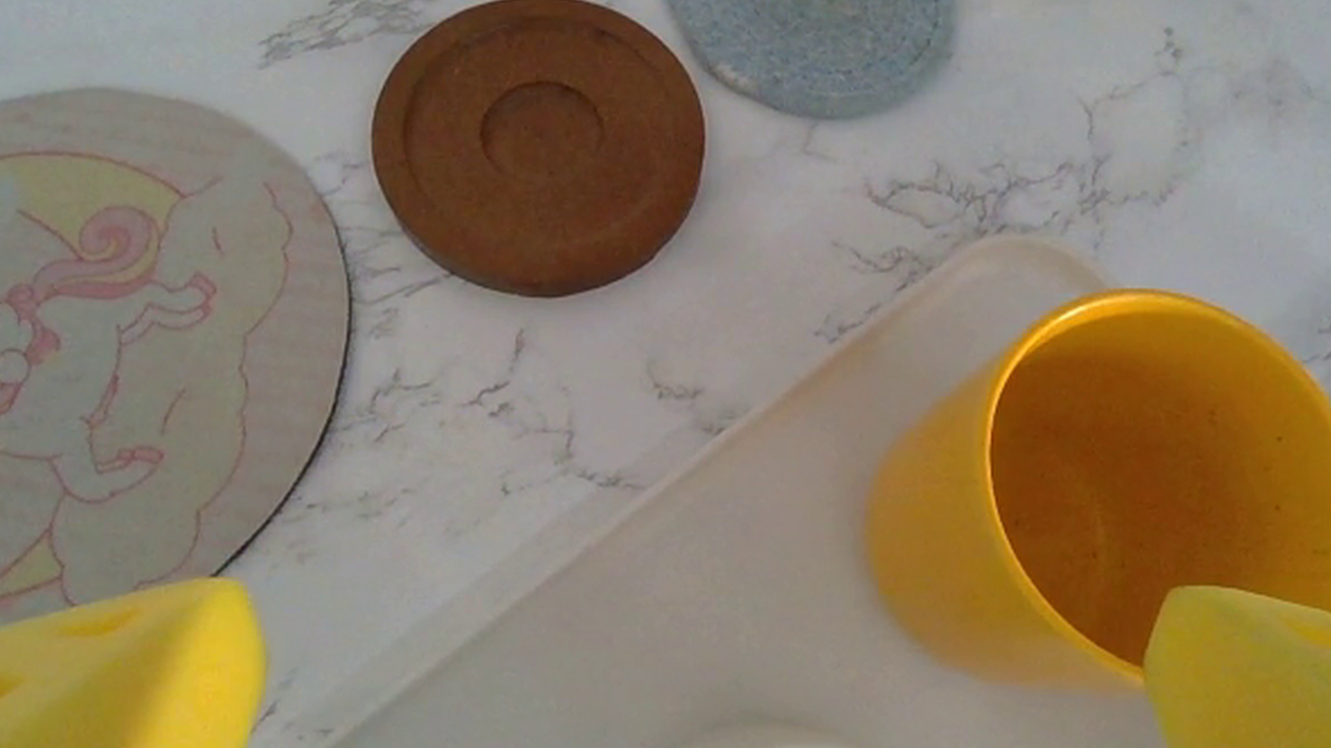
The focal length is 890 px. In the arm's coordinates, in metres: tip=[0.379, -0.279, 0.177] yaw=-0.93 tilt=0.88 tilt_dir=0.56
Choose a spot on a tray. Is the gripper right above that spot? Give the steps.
Tray: at (654, 586)
Where the gripper would land: (651, 668)
Offset right in the image: about 0.000 m
Offset up in the image: about 0.022 m
Image right, in the arm's axes = (cos(yaw), sin(yaw)) = (cos(-0.93), sin(-0.93)) = (0.598, -0.802)
Image up, in the arm's axes = (-sin(yaw), cos(yaw)) = (0.802, 0.598)
Move = offset right * image right + offset up * image up = 0.000 * (0.598, -0.802) + 0.022 * (0.802, 0.598) = (0.018, 0.013) m
New position = tip + move = (0.379, -0.279) + (0.018, 0.013) = (0.397, -0.266) m
Distance to move = sqrt(0.018^2 + 0.013^2) = 0.022 m
Lined up (within 0.02 m)? 0.022 >= 0.02, so no
